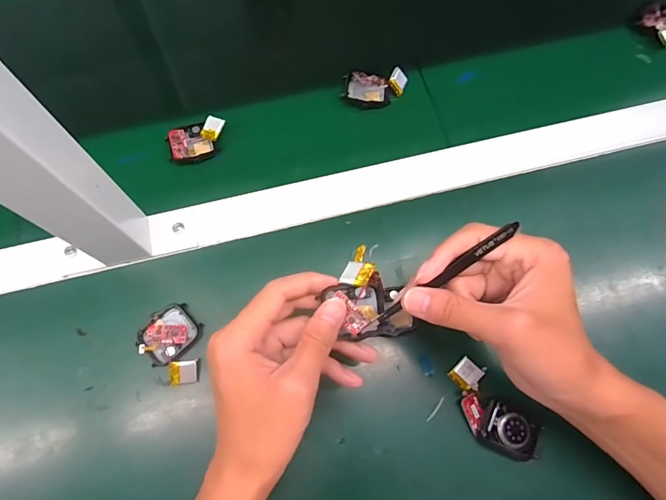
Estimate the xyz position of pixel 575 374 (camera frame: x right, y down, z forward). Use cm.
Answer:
(14.0, 7.3, 25.1)

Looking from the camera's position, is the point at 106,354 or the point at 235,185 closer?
the point at 106,354

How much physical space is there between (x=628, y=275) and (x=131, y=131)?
461 mm

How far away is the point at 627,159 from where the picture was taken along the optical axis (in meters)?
0.397

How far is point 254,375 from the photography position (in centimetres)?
23.8

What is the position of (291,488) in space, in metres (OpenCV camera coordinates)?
(-0.032, 0.178, 0.303)

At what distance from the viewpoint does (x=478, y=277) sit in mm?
291

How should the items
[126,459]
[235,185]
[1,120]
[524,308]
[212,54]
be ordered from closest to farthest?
[1,120], [524,308], [126,459], [235,185], [212,54]

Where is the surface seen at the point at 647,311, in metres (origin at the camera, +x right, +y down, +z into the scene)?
(0.263, 0.052, 0.367)

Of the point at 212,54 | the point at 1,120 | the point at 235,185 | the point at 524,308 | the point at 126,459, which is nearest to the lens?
the point at 1,120

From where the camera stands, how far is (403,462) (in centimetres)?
31.4

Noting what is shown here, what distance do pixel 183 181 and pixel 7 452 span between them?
255 millimetres

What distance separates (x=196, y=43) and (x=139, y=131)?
52.0 cm

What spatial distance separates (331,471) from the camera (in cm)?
30.9

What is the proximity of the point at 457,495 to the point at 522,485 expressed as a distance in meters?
0.049

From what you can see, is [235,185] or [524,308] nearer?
[524,308]

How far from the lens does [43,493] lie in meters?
0.286

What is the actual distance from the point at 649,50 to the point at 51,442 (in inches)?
26.76

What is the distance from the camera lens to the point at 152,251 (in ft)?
1.122

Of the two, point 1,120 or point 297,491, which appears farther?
point 297,491

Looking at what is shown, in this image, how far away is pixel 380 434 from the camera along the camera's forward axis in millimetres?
319

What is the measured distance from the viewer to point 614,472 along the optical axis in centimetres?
31.3

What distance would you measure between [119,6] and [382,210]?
0.498 meters
